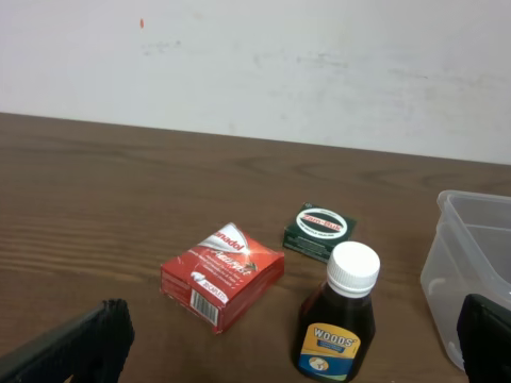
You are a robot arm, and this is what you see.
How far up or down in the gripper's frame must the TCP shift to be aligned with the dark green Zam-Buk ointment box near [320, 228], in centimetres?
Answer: 12.6 centimeters down.
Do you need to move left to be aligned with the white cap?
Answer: Nope.
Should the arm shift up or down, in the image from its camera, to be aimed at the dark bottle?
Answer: Down.
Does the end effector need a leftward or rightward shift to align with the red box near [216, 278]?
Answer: Left.
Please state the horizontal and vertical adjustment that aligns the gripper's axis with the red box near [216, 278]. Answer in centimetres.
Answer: 5.7 centimeters left, then 11.4 centimeters down.
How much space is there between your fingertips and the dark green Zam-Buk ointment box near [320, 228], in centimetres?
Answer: 27.9 centimeters.
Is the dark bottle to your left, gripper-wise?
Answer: Nope.
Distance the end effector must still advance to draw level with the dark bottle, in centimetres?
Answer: 8.9 centimeters.
